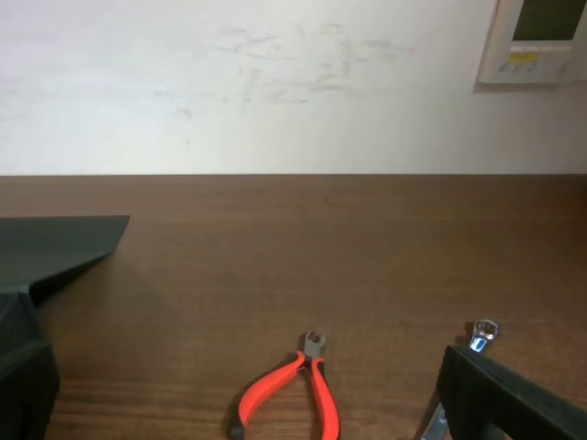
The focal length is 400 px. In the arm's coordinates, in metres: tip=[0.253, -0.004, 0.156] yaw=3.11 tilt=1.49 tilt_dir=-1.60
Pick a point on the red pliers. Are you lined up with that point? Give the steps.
Red pliers: pixel (324, 397)
Spot straight below the gripper: below the image
Error right in the image: about 0.051 m
Error up in the image: about 0.110 m
Image right, in the arm's axes = (cos(yaw), sin(yaw)) = (cos(3.11), sin(3.11)) = (-1.000, 0.032)
Image up, in the arm's axes = (-sin(yaw), cos(yaw)) = (-0.032, -1.000)
Move = error right * image right + error up * image up = 0.051 * (-1.000, 0.032) + 0.110 * (-0.032, -1.000) = (-0.055, -0.108) m
Target = tip + move = (0.253, -0.004) + (-0.055, -0.108) = (0.198, -0.112) m
Length of the move = sqrt((-0.055)^2 + (-0.108)^2) = 0.121 m
Lined up (within 0.02 m)? 0.121 >= 0.02, so no
